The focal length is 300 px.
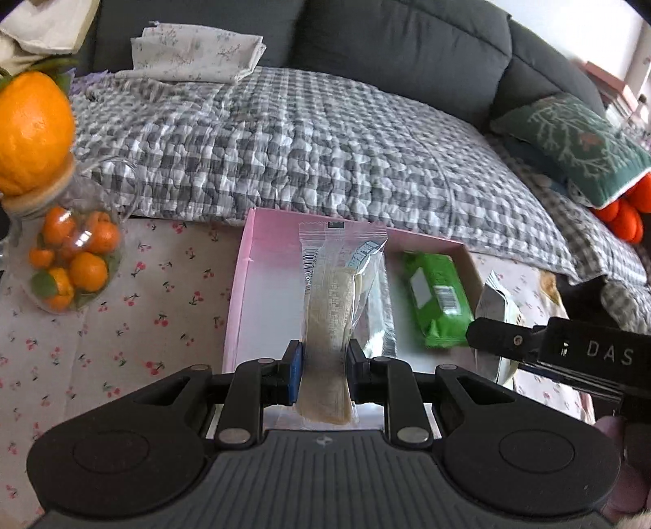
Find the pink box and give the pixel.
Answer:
[240, 285]

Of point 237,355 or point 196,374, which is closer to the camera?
point 196,374

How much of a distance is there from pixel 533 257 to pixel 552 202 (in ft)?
0.899

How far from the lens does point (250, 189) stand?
0.984 ft

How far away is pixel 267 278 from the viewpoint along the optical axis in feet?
0.953

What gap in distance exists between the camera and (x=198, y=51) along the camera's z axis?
49.1 centimetres

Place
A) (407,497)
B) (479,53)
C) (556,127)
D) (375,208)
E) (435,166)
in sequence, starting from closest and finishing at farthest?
(407,497) → (375,208) → (435,166) → (556,127) → (479,53)

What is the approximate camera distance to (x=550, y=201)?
52.7 cm

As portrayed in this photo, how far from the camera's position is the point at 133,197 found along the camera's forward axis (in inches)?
10.96

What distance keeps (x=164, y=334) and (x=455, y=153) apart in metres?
0.523

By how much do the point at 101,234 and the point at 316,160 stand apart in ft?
0.786

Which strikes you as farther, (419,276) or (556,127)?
(556,127)

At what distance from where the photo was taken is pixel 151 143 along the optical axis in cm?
28.4

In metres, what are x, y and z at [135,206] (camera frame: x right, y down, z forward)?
(-0.205, -0.077, 0.279)

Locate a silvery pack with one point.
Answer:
[494,309]

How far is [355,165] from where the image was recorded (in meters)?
0.335

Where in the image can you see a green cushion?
(577, 143)

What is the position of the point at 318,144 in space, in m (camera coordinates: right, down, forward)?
(-0.005, -0.158, 0.337)

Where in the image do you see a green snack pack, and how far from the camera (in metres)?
[438,299], 0.266 metres

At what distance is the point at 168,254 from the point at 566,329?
325mm

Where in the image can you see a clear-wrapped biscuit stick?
(338, 293)

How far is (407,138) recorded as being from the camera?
42.8 cm

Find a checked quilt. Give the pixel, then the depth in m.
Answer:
(326, 134), 0.356 m
